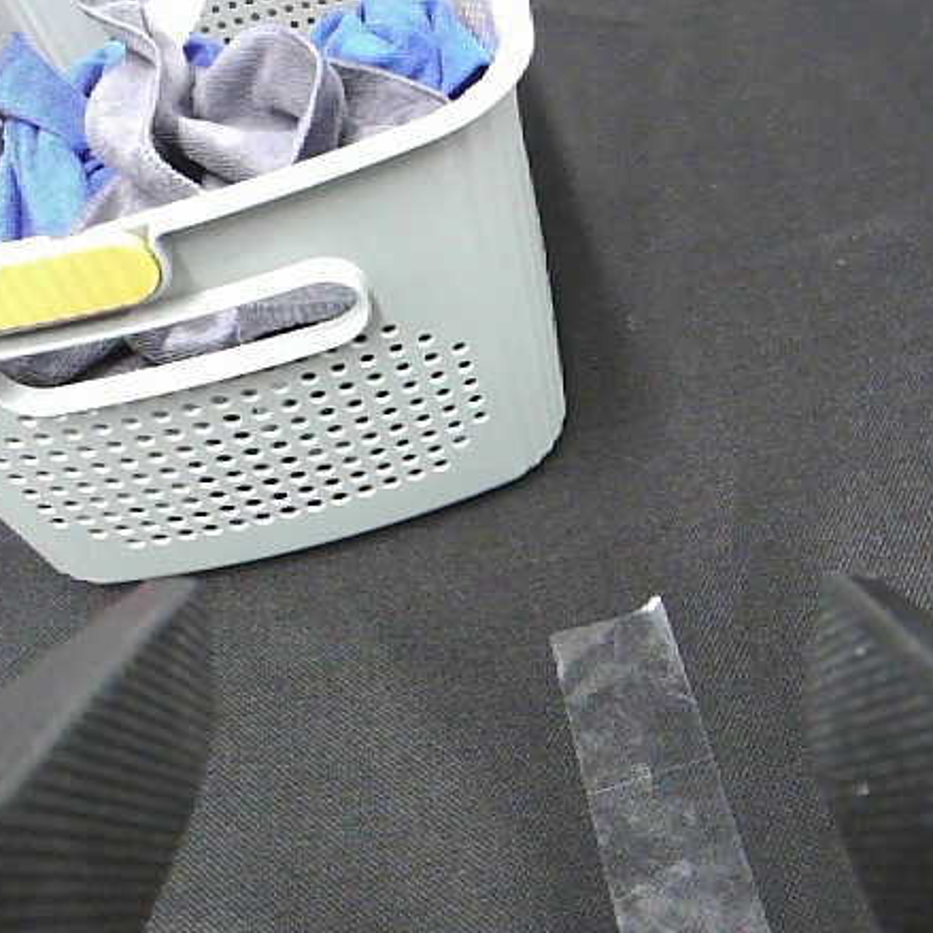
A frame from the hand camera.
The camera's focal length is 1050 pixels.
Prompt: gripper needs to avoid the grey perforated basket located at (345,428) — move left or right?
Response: right

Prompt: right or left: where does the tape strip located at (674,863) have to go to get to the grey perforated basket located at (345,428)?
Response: left

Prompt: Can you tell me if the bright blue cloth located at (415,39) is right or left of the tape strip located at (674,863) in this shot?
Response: left

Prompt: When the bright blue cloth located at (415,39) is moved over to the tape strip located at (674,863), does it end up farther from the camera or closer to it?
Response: closer

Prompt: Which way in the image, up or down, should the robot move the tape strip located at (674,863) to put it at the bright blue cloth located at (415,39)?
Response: up

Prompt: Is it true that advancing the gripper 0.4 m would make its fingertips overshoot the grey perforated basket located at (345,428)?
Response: yes

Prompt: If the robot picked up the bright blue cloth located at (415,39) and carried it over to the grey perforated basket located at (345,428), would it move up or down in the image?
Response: down

